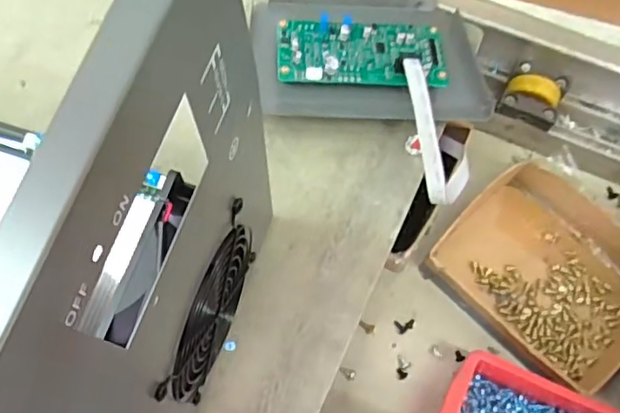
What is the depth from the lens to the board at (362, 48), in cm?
47.0
